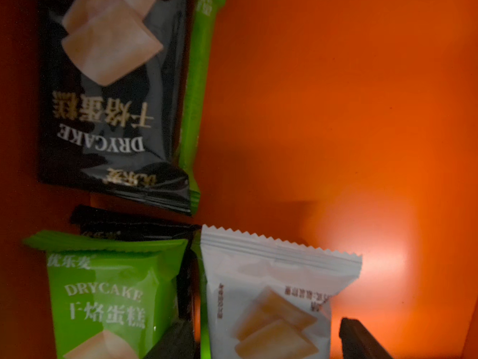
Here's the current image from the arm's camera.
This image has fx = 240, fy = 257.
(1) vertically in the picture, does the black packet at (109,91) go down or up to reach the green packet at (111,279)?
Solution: down
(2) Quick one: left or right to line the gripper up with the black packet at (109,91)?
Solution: left
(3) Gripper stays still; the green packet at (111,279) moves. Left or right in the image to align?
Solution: right
